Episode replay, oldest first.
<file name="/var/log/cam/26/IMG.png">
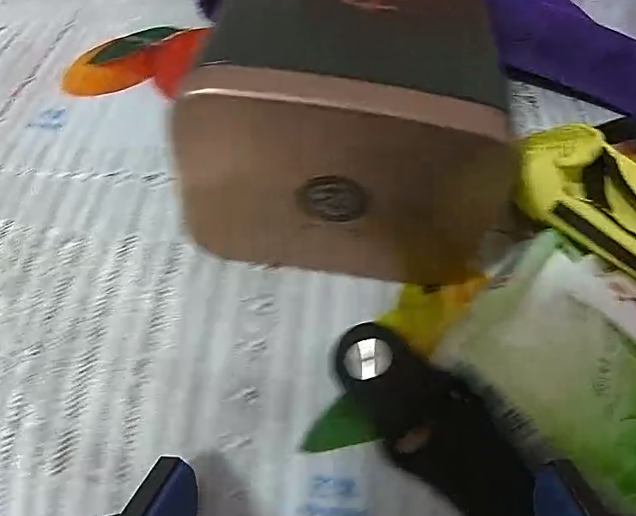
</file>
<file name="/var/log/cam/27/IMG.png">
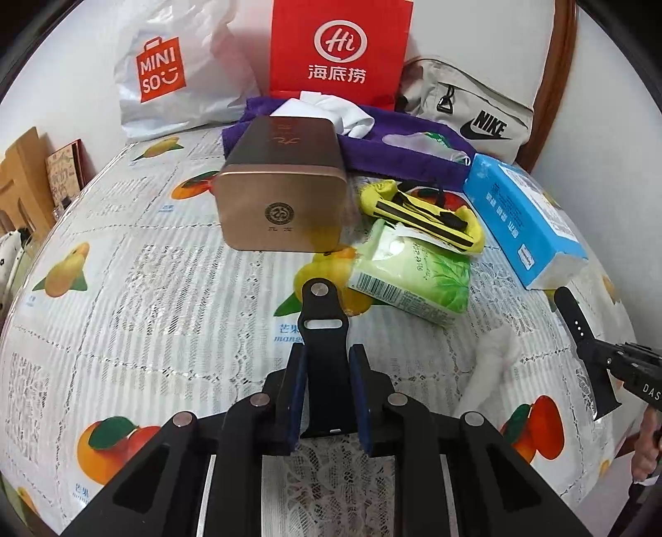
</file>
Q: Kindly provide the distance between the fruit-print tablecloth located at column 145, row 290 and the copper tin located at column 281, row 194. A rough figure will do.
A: 112 mm
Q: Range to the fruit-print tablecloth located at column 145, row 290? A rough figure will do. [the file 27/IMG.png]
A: 140 mm
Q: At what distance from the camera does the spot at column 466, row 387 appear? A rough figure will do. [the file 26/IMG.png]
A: 124 mm
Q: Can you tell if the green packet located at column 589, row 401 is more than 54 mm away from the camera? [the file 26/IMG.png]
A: yes
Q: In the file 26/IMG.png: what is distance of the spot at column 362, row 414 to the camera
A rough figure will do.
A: 131 mm
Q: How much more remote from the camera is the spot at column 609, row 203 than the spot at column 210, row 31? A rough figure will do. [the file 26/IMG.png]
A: 35 mm
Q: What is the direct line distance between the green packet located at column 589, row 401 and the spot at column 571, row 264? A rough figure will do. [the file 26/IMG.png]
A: 40 mm
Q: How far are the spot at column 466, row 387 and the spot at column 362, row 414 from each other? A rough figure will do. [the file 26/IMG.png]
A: 28 mm
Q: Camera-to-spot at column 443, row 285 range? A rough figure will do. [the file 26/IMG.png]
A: 155 mm
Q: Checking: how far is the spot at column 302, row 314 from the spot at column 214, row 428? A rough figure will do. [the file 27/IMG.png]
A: 81 mm
